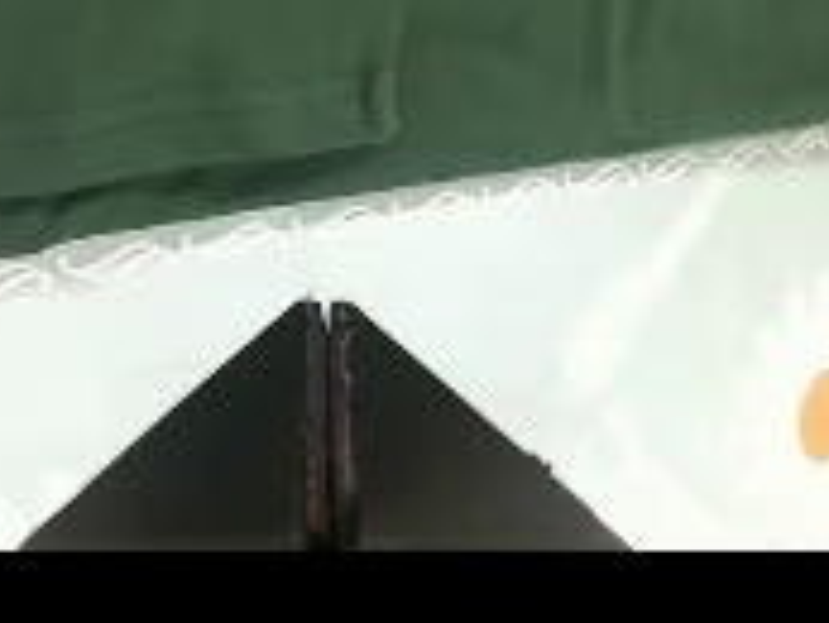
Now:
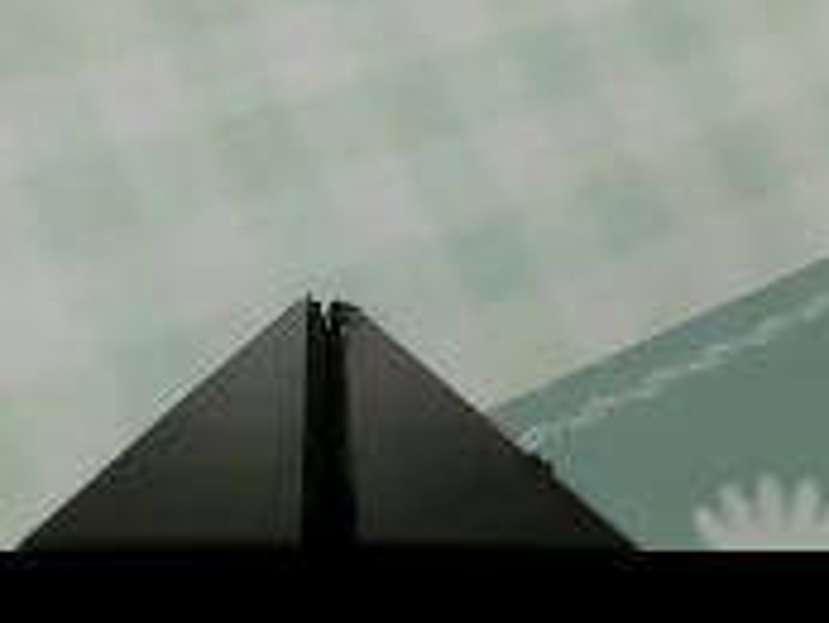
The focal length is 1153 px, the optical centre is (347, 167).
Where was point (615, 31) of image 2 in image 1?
out of view
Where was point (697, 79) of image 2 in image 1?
out of view
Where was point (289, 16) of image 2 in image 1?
out of view
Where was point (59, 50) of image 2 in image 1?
out of view
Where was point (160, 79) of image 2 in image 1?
out of view
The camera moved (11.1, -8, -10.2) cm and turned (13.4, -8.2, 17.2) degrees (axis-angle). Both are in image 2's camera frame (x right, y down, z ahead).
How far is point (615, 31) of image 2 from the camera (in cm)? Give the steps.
Match in image 1: out of view, so can't triangulate
Estimated depth: about 57.1 cm
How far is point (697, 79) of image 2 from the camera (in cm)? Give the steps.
Match in image 1: out of view, so can't triangulate
Estimated depth: about 58.0 cm
